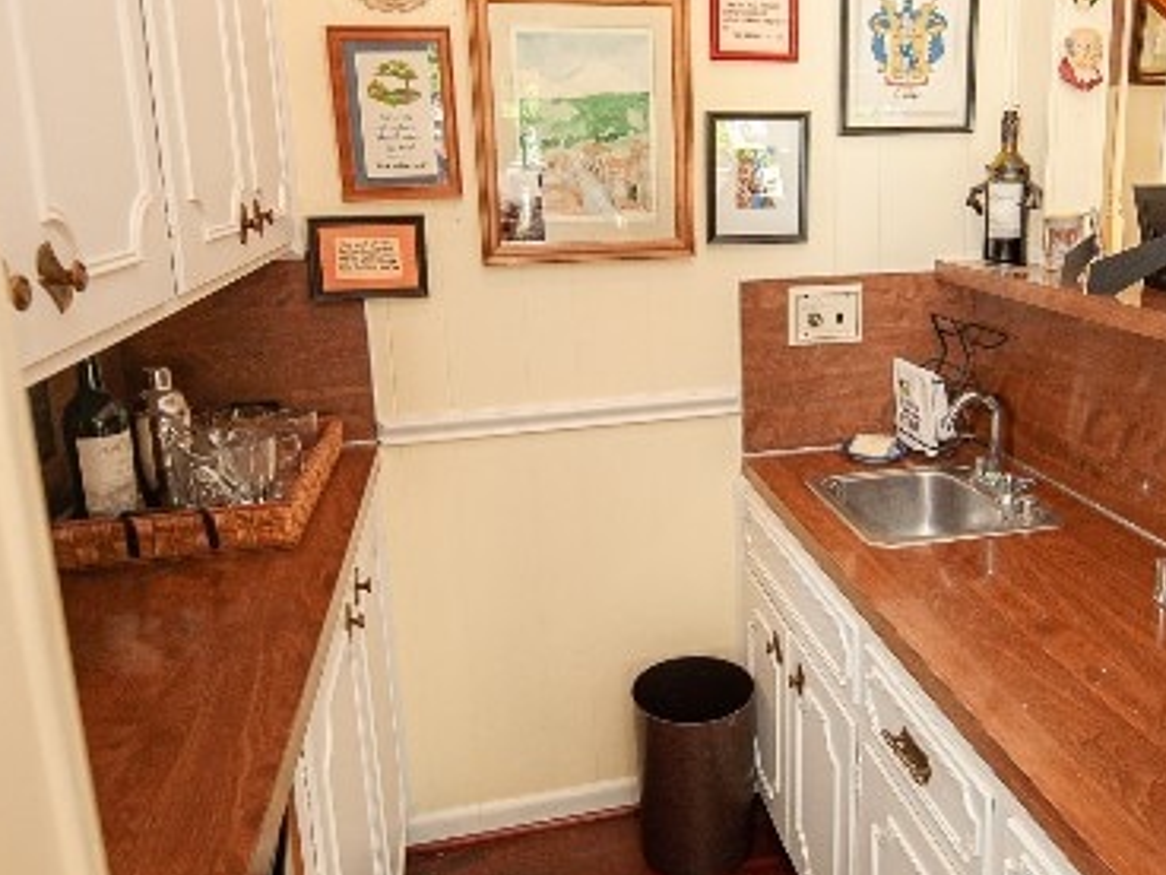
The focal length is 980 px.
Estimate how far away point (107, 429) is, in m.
1.51
